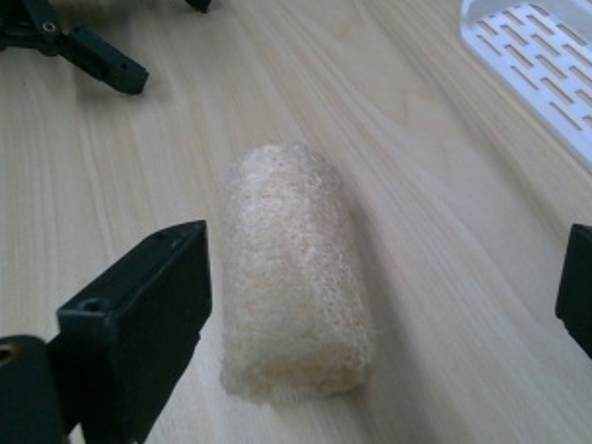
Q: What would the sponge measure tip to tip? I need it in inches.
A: About 3.5 inches.
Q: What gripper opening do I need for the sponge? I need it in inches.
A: About 1.7 inches.
